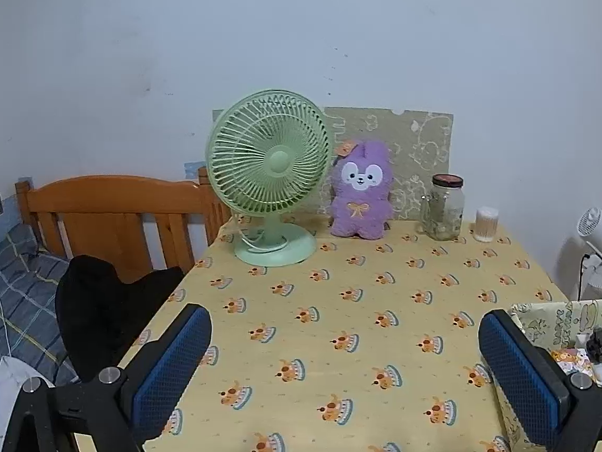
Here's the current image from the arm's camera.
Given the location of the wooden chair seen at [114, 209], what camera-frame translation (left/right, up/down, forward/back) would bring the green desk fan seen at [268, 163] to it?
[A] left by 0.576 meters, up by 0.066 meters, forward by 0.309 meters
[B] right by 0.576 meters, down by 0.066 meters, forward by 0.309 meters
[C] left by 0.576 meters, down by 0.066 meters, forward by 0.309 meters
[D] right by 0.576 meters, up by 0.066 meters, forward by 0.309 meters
C
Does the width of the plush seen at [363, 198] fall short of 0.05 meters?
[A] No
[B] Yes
A
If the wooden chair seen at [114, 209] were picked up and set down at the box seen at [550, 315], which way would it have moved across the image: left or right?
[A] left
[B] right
B
